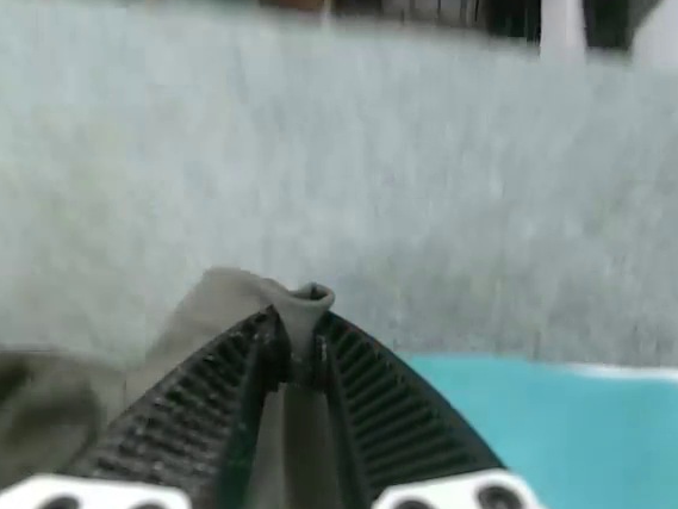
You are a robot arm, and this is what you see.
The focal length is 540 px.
Of the surface at <473, 247> and the surface at <226, 376>, the lower depth value goes to the surface at <226, 376>.
The surface at <166, 200> has a depth from the camera of 30.9 cm.
The scene depth at the surface at <555, 181> is 31.7 cm.
The distance separating the surface at <365, 265> and the surface at <226, 376> is roughly 19.5 cm.
The surface at <225, 413> lies at roughly 9.8 cm from the camera.
The surface at <541, 305> appears at a camera distance of 29.2 cm.
